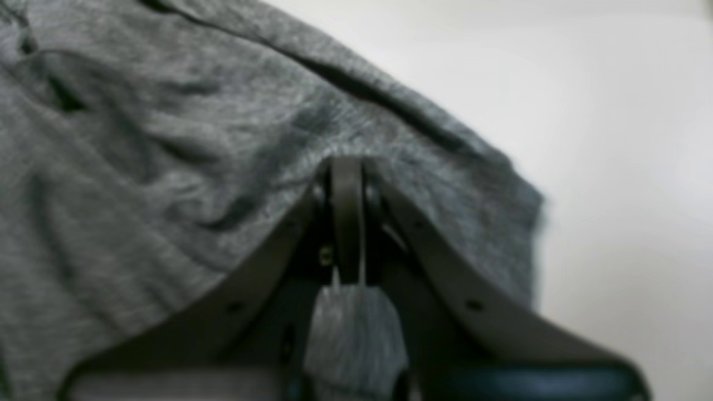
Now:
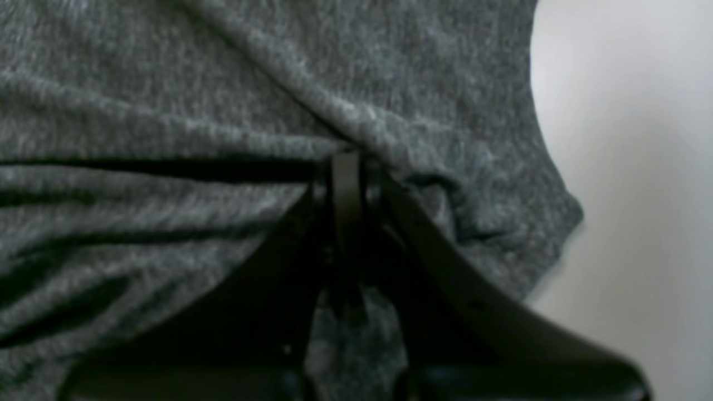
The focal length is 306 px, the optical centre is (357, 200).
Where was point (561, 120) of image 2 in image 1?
out of view
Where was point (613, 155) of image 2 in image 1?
out of view
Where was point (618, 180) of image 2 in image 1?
out of view
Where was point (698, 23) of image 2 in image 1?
out of view
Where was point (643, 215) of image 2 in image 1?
out of view
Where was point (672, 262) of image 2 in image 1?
out of view
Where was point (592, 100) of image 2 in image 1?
out of view
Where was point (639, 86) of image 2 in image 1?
out of view
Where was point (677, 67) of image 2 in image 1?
out of view
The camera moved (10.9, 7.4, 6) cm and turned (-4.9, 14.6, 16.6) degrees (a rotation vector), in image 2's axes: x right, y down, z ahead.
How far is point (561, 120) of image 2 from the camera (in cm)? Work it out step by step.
Same point in image 1: out of view, so can't triangulate
Depth ≈ 13.4 cm
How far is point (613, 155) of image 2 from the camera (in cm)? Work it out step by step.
Same point in image 1: out of view, so can't triangulate
Depth ≈ 13.8 cm
